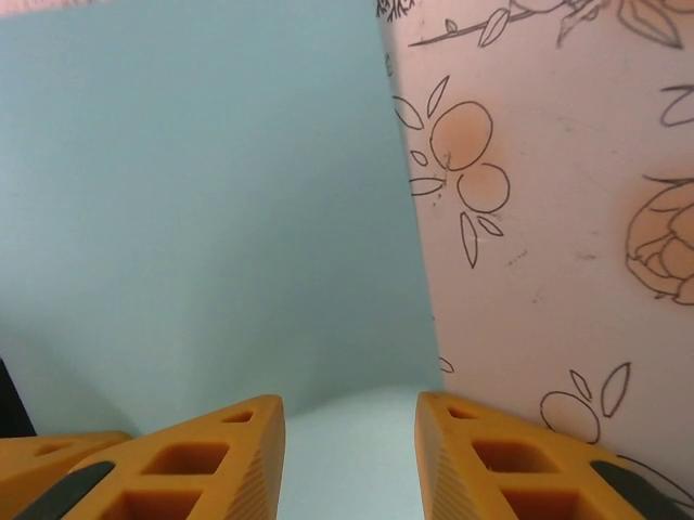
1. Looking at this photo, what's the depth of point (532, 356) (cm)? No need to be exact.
7 centimeters
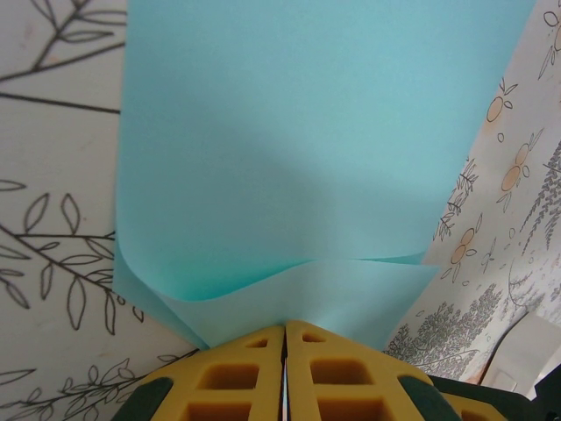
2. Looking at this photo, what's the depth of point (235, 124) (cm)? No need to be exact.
6 centimeters
